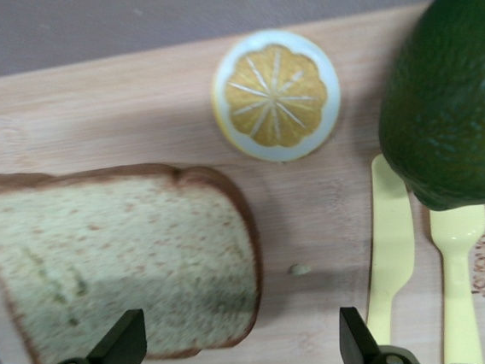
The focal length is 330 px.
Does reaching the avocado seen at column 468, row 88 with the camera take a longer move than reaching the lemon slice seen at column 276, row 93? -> no
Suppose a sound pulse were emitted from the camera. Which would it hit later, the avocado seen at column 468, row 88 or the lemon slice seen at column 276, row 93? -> the lemon slice
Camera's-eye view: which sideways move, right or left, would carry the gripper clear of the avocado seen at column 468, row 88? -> left
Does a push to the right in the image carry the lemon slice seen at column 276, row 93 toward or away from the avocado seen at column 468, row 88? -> toward
